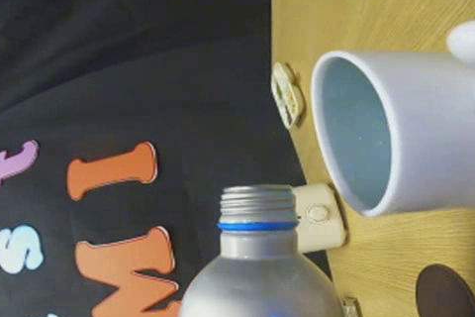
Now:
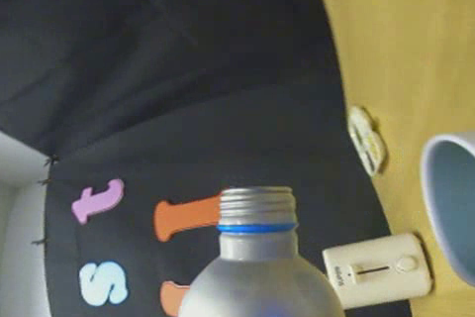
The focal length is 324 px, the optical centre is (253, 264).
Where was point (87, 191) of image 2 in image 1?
[1, 155]
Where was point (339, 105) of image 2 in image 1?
[266, 64]
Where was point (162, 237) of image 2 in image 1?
[75, 196]
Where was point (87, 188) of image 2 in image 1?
[1, 152]
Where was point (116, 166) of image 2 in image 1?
[32, 129]
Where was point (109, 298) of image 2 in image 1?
[25, 264]
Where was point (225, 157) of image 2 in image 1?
[142, 114]
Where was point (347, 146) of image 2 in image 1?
[269, 102]
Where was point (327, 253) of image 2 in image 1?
hidden
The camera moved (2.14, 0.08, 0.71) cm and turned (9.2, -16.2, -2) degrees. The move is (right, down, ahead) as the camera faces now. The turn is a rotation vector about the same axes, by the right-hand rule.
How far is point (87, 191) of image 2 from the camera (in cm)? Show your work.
Match in image 1: (1, 155)
Lens distortion: too large to triangulate
Estimated depth ≈ 99.6 cm
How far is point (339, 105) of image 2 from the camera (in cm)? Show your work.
Match in image 1: (266, 64)
Lens distortion: too large to triangulate
Estimated depth ≈ 75.6 cm
